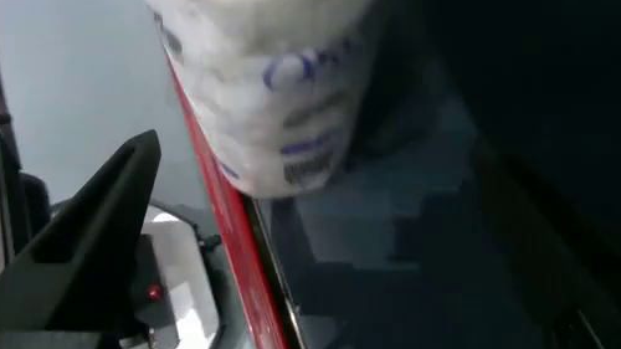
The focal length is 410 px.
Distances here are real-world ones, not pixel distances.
How much distance lies between the spot at [455, 301] and the spot at [29, 290], point to point?

0.188m

distance camera the spot at [29, 290]

0.072m

Work out how far the spot at [471, 58] is from the camera's viewpoint.

0.240m

The spot at [455, 301] — depth?

0.209m

what is distance of the spot at [460, 229] to the camera

0.218m

Estimate how far from the lens the spot at [407, 174] is.

0.229m

Tell me the distance from the camera to the spot at [401, 172].

0.230m

